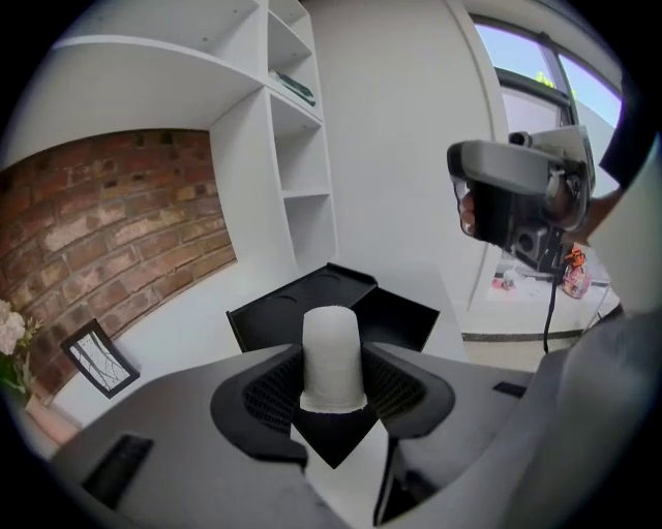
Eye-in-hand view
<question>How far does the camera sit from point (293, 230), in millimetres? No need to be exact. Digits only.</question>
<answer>652</answer>
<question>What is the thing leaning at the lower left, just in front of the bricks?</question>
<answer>It is a dark-framed picture showing what look like thin branches.</answer>
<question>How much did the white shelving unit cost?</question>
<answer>The photo doesn't show what the shelving cost, so I can't tell.</answer>
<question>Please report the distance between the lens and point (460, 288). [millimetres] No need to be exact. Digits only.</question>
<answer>722</answer>
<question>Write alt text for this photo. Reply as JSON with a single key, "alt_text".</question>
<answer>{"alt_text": "Wrist-camera view of a gripper holding a white cylinder above a black tray, with white shelves, exposed brick and a window around it."}</answer>
